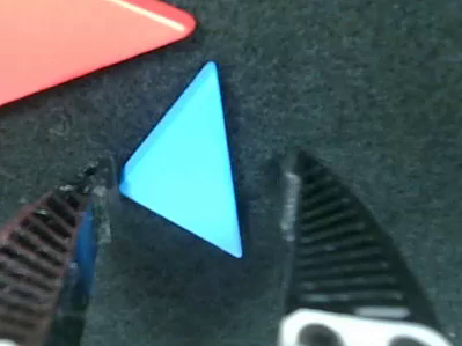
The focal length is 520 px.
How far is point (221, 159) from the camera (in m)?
0.117
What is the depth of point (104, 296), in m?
0.141
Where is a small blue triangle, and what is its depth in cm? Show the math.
Pixel: (177, 174)
Endpoints: (123, 173), (230, 159)
Size in pixels = √((230 − 123)² + (173 − 159)²) = 108 px
Actual size ≈ 2.5 cm
Depth = focal length × actual size / size in pixels = 520 × 2.5 / 108 = 12.0 cm
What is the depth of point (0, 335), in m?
0.081
